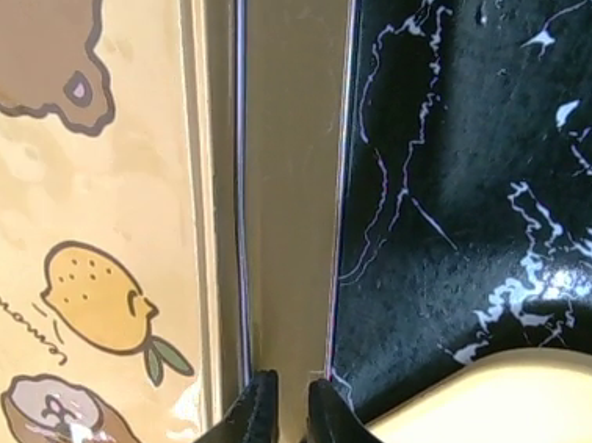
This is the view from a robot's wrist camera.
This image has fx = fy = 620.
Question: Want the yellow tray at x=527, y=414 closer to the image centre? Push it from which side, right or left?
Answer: right

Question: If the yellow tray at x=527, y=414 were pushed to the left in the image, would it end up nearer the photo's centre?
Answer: yes

